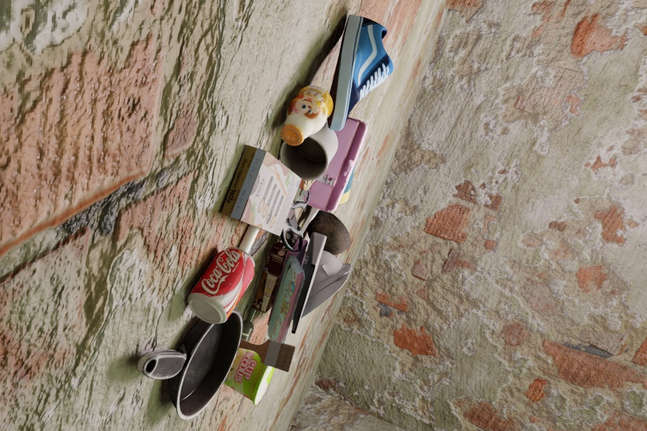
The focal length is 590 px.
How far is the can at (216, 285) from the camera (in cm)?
84.3
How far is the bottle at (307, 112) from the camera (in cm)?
91.3
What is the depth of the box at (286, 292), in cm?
122.1
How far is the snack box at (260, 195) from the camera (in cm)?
88.7
